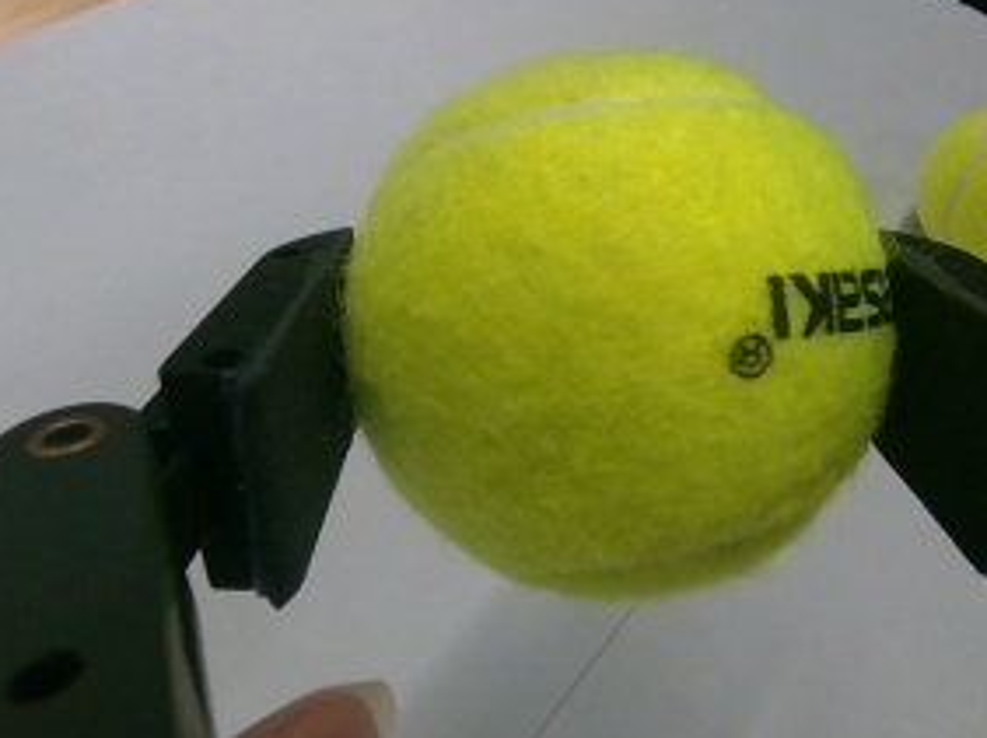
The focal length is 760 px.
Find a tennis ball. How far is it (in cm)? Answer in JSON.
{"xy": [617, 334], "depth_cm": 7.9}
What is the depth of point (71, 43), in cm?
28.5
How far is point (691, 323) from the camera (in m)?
0.079
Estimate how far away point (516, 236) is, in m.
0.080
